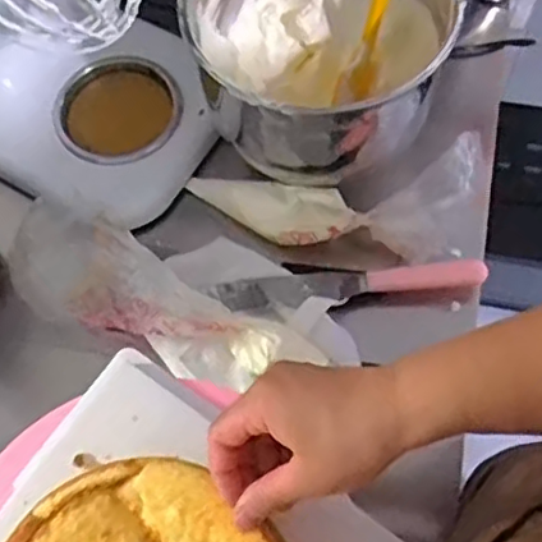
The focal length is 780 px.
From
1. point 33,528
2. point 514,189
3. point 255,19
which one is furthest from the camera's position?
point 514,189

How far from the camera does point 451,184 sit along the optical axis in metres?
0.709

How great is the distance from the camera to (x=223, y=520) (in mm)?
473

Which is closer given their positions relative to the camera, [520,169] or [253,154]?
[253,154]

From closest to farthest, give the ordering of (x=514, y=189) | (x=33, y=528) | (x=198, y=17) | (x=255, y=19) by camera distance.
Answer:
1. (x=33, y=528)
2. (x=198, y=17)
3. (x=255, y=19)
4. (x=514, y=189)

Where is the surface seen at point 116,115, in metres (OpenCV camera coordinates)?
(-0.161, -0.162, 0.807)

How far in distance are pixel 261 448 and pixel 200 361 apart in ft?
0.709

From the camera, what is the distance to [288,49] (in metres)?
0.752

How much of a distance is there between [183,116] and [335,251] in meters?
0.204

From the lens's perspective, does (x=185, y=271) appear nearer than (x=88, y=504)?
No

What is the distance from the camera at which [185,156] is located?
0.764m

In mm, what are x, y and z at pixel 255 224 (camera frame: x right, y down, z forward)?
(-15, -45, 749)

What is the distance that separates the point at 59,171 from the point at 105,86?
0.363 ft

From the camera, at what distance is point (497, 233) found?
1.284 meters

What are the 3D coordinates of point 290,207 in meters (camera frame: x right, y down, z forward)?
(0.018, -0.059, 0.723)

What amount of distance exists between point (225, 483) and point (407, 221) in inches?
12.77

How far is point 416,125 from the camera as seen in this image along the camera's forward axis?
0.748 m

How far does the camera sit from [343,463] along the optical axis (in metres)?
0.432

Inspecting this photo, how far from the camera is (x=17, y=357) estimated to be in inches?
30.09

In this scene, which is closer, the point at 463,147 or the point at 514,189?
the point at 463,147

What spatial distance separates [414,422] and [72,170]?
47.3cm

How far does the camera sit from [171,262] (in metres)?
0.743

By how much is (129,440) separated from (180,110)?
14.34 inches
